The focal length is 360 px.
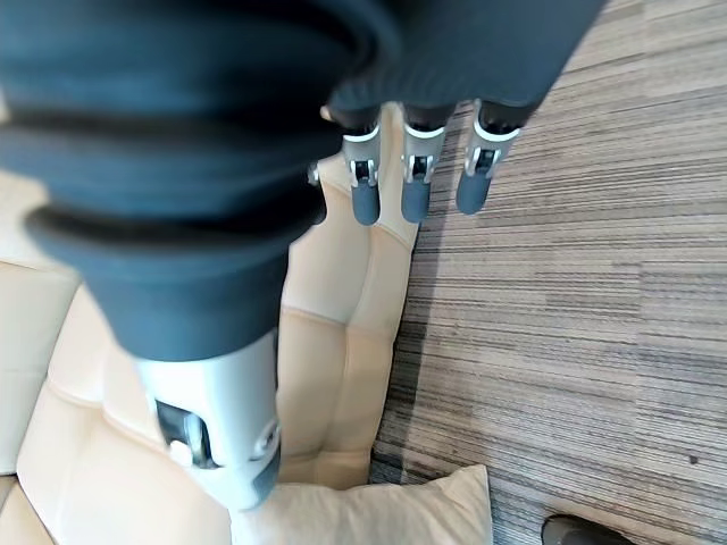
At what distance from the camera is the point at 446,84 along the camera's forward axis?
7.4 cm

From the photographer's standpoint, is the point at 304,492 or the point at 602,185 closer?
the point at 304,492

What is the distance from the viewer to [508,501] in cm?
56.6

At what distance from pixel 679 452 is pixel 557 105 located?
610 mm

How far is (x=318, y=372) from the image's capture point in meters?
0.472

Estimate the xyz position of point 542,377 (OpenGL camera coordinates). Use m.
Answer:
(0.318, -0.143, -0.587)

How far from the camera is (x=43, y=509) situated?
56.3 cm

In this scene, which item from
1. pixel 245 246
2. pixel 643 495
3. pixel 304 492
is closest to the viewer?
pixel 245 246

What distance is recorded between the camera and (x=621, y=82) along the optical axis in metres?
0.632

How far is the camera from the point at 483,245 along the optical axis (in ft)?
2.282

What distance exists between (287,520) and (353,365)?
0.222m

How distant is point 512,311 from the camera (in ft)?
2.087

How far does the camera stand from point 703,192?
0.533 metres

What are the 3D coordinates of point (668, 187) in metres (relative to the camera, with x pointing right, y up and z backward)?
(0.501, 0.159, -0.559)

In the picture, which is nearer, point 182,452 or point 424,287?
point 182,452

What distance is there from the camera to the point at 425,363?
0.697 metres

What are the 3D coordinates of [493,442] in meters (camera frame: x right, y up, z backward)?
(0.243, -0.255, -0.600)

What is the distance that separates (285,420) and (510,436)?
385 mm

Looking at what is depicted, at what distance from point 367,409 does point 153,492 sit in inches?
11.97

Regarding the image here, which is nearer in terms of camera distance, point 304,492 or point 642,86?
point 304,492

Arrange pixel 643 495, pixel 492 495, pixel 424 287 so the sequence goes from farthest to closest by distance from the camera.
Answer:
pixel 424 287 → pixel 492 495 → pixel 643 495

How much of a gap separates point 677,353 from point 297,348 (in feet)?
1.747
